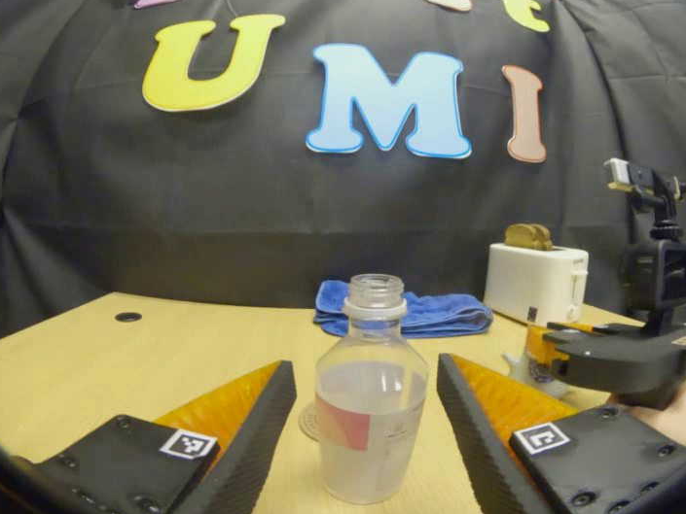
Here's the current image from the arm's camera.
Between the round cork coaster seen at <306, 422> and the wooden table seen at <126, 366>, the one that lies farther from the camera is the wooden table.
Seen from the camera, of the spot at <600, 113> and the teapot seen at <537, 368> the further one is the spot at <600, 113>.
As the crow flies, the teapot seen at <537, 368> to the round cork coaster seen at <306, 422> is 0.263 m.
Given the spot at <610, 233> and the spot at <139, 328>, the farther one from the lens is the spot at <610, 233>.
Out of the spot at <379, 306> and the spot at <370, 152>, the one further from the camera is the spot at <370, 152>.
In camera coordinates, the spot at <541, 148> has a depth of 0.649 m.
